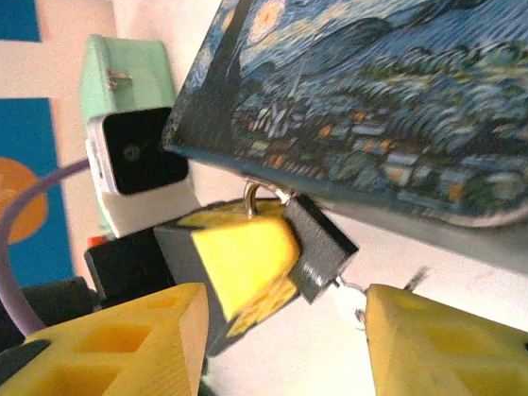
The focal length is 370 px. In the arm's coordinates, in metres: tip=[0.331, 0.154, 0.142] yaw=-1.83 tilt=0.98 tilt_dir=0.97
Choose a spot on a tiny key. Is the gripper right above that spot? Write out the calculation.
Tiny key: at (351, 298)
Going straight down, the gripper lands at: (520, 213)
Error right in the image ~ -0.011 m
Error up in the image ~ -0.016 m
Image right, in the arm's axes = (cos(yaw), sin(yaw)) = (cos(-1.83), sin(-1.83)) = (-0.256, -0.967)
Image up, in the arm's axes = (-sin(yaw), cos(yaw)) = (0.967, -0.256)
Move = error right * image right + error up * image up = -0.011 * (-0.256, -0.967) + (-0.016) * (0.967, -0.256) = (-0.013, 0.015) m
Target = tip + move = (0.331, 0.154) + (-0.013, 0.015) = (0.318, 0.169) m
Length of the move = sqrt((-0.013)**2 + 0.015**2) = 0.01985 m
Lined up (within 0.02 m)? 0.01985 < 0.02, so yes
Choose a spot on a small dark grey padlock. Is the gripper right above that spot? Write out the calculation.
Small dark grey padlock: at (317, 243)
Going straight down, the gripper lands at: (520, 213)
Error right in the image ~ -0.021 m
Error up in the image ~ 0.003 m
Image right, in the arm's axes = (cos(yaw), sin(yaw)) = (cos(-1.83), sin(-1.83)) = (-0.256, -0.967)
Image up, in the arm's axes = (-sin(yaw), cos(yaw)) = (0.967, -0.256)
Move = error right * image right + error up * image up = -0.021 * (-0.256, -0.967) + 0.003 * (0.967, -0.256) = (0.008, 0.020) m
Target = tip + move = (0.331, 0.154) + (0.008, 0.020) = (0.339, 0.174) m
Length of the move = sqrt(0.008**2 + 0.020**2) = 0.022 m
Lined up (within 0.02 m)? 0.022 >= 0.02, so no
